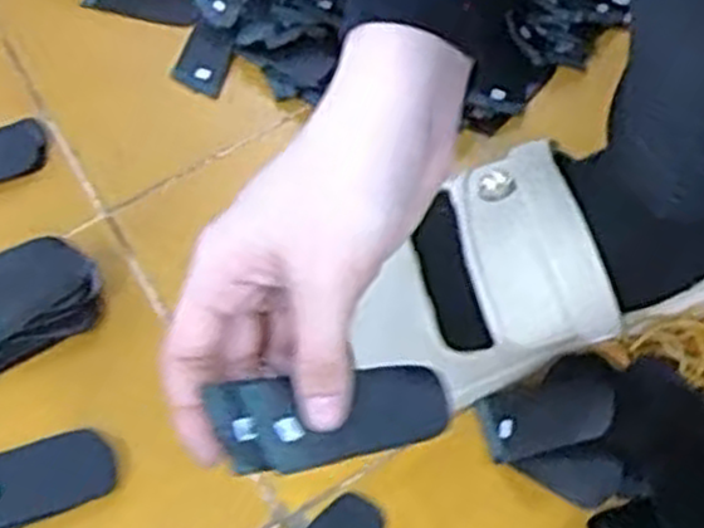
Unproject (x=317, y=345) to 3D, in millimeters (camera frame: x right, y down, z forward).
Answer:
(-12, 28, 326)

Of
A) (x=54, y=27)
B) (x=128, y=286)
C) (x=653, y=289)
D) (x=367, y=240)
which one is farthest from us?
(x=54, y=27)

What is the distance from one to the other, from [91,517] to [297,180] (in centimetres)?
22.4

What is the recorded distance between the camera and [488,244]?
0.417m

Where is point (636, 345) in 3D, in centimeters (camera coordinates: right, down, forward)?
(13.9, 3.9, 46.0)

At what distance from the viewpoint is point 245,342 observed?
356mm

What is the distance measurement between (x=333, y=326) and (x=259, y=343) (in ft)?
0.154

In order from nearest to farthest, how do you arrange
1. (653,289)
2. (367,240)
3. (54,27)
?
(367,240) → (653,289) → (54,27)

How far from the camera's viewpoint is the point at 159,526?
1.492ft

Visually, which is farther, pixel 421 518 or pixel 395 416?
pixel 421 518

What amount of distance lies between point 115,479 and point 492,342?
19.5cm

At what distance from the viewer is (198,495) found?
459 mm

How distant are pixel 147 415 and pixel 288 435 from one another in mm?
162

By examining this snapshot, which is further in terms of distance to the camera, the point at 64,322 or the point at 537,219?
the point at 64,322

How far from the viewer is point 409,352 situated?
1.396ft

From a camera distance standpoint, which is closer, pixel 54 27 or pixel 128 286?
pixel 128 286

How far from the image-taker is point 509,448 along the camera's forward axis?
45.1cm

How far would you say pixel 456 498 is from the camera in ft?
1.474

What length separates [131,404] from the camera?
0.482m

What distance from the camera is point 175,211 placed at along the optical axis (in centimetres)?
53.6

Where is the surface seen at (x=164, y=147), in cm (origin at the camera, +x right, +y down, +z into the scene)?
(-10.8, -6.7, 55.7)

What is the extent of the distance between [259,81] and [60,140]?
0.119 m

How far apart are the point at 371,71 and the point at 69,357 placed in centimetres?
26.0
